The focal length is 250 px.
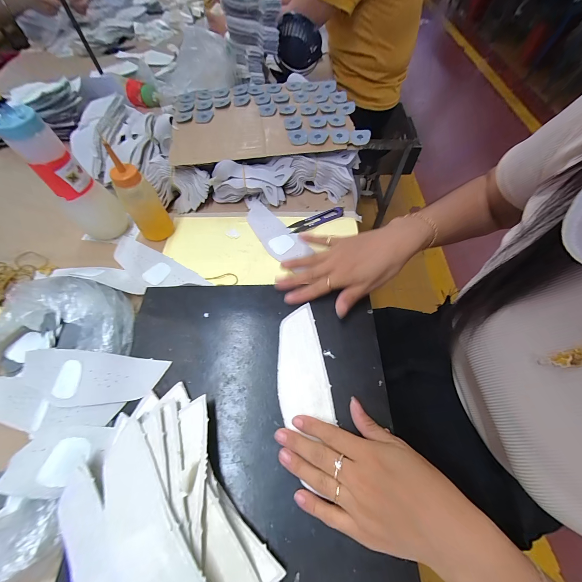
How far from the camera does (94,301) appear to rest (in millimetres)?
318

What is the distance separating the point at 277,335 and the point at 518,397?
23.4 centimetres

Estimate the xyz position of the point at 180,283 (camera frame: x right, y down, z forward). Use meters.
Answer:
(-0.164, -0.011, 0.377)

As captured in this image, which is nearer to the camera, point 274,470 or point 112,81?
point 274,470

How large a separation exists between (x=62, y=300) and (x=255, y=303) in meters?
0.238

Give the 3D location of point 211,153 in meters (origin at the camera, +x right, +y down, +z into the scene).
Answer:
(-0.131, -0.227, 0.417)

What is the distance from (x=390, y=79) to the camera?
0.821 meters

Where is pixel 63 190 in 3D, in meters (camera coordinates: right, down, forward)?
(-0.305, -0.135, 0.340)

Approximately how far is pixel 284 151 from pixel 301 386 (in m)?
0.368

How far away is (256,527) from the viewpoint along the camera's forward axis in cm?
22.7

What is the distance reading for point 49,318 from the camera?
1.059 feet

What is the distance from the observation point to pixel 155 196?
1.238 feet

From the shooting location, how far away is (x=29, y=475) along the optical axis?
22.6 centimetres

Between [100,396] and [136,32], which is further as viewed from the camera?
[136,32]

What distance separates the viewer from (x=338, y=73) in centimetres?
81.6

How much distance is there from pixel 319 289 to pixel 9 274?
46.8cm

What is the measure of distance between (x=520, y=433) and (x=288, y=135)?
1.612 ft

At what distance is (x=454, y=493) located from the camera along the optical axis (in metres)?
0.200

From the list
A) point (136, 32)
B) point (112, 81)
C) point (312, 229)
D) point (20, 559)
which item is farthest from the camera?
point (136, 32)

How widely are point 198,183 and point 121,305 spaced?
0.769ft

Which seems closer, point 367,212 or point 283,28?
point 283,28

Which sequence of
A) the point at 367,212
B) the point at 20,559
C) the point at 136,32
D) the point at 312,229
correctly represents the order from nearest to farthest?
the point at 20,559
the point at 312,229
the point at 136,32
the point at 367,212

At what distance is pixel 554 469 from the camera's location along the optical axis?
190 millimetres
